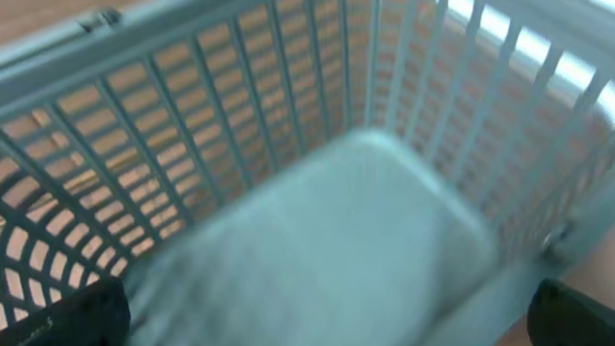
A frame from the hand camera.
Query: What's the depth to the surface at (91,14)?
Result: I'd say 27.8 cm.
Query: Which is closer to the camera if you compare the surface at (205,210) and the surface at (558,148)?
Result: The surface at (558,148), I think.
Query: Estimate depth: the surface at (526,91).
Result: 32.0 cm or so.
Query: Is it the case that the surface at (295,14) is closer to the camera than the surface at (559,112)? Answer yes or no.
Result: No.
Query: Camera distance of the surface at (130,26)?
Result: Around 28.6 cm.
